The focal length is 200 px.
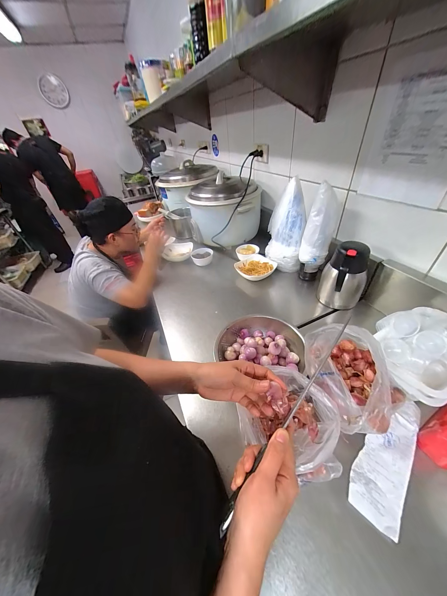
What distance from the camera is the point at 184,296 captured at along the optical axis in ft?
2.70

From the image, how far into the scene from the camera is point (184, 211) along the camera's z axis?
4.319 feet

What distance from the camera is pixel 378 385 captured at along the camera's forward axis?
337 millimetres

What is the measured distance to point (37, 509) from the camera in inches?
4.73

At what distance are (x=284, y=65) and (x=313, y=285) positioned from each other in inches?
26.28

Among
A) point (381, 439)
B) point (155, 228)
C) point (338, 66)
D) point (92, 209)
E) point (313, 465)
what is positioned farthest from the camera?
point (155, 228)

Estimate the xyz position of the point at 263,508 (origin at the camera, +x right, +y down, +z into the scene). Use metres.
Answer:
(0.044, 0.228, 0.221)

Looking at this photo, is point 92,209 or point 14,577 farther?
point 92,209

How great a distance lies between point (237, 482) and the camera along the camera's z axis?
0.26 m

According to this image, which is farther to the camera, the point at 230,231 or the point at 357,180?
the point at 230,231

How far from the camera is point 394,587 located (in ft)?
0.93

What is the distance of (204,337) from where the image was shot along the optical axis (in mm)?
651

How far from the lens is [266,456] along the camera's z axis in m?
0.25

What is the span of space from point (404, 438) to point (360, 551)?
213 mm

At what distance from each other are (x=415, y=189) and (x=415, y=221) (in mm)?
81

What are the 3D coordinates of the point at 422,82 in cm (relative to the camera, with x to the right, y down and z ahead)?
(44.5, -48.2, 45.5)

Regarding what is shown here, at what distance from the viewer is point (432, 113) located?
0.46 metres

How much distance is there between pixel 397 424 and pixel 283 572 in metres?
0.34

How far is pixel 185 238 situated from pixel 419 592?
1.36 metres

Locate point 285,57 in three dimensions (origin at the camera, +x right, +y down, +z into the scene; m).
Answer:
(0.158, -0.616, 0.520)

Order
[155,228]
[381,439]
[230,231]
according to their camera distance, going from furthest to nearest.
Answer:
[155,228]
[230,231]
[381,439]

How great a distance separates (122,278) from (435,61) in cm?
105.5

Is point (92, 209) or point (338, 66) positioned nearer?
point (338, 66)
